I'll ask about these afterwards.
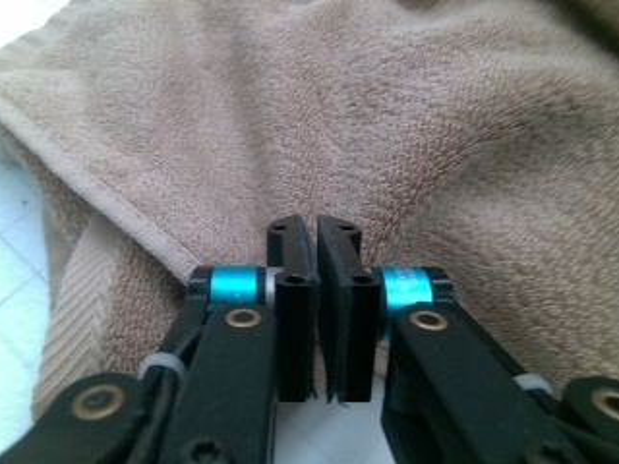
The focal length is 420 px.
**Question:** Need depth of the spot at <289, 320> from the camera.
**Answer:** around 0.081 meters

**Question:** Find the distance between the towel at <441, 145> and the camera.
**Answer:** around 0.119 meters

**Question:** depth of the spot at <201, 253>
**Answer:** around 0.109 meters

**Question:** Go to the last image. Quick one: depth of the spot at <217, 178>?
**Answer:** around 0.134 meters

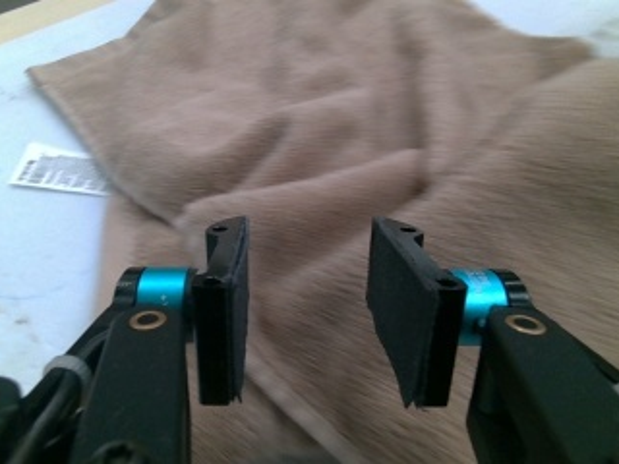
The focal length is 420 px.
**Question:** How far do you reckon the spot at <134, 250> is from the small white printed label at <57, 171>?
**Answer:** around 0.075 meters

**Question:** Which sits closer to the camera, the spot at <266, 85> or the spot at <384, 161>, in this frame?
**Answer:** the spot at <384, 161>

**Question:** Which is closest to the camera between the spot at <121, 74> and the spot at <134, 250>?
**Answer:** the spot at <134, 250>

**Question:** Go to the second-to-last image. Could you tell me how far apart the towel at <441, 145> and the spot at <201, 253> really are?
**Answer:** around 0.072 meters

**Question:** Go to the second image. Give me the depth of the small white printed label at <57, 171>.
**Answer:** around 0.220 meters

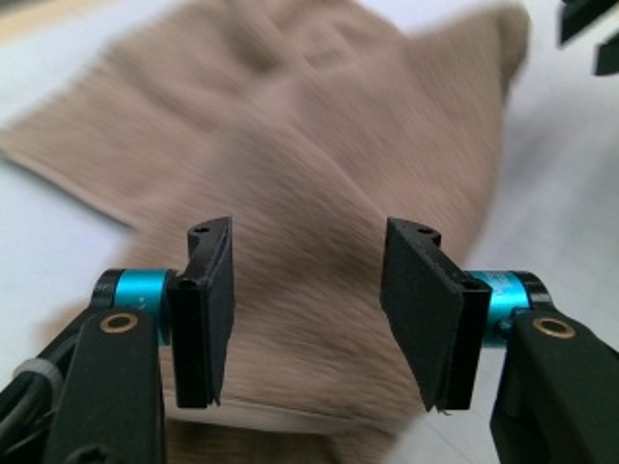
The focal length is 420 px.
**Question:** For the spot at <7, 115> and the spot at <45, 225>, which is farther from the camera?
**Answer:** the spot at <7, 115>

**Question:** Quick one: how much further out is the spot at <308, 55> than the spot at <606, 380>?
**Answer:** around 0.266 meters

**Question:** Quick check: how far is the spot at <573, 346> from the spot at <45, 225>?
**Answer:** around 0.236 meters

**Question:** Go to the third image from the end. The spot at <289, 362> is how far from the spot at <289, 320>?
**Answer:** around 0.009 meters

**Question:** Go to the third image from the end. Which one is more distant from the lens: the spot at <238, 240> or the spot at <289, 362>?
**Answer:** the spot at <238, 240>

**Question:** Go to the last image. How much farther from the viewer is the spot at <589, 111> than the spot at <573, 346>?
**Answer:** around 0.273 meters

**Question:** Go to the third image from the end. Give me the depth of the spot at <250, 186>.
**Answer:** around 0.132 meters

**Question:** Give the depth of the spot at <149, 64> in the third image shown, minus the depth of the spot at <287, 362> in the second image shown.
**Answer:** 0.132 meters

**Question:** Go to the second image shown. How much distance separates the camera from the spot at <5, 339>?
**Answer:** around 0.166 meters

